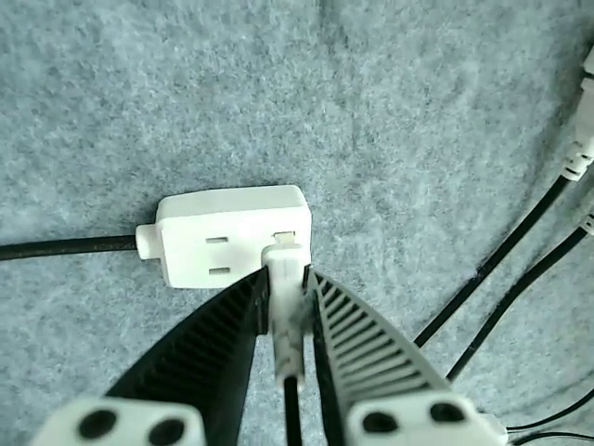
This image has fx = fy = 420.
depth from camera for the slim white plug seen at (286, 321)
[mm] Reply in plain English.

The estimated depth of the slim white plug seen at (286, 321) from the camera is 121mm.

How far away does the grey table seen at (418, 111) sit from the point where this was shot (mm)? Reply in plain English.

Along the camera's viewing axis, the grey table seen at (418, 111) is 154mm out.

Work out how far the point at (233, 297) is from the camera's viewpoint. [mm] Reply in plain English.

Judging by eye, the point at (233, 297) is 115mm from the camera.

The white socket seen at (214, 218) and the grey table seen at (418, 111): distance (mm)? Reply in plain English.

The grey table seen at (418, 111) lies at a distance from the white socket seen at (214, 218) of about 84mm.

Distance of the white socket seen at (214, 218) from the lens (mm)? Reply in plain English.

The distance between the camera and the white socket seen at (214, 218) comes out to 132mm.

What's the range from the camera to the point at (484, 136) (mm)? Reply in plain English.

The depth of the point at (484, 136) is 168mm.

Tell me the distance between the camera and the point at (76, 140). [mm] Reply in plain English.

The point at (76, 140) is at a depth of 126mm.

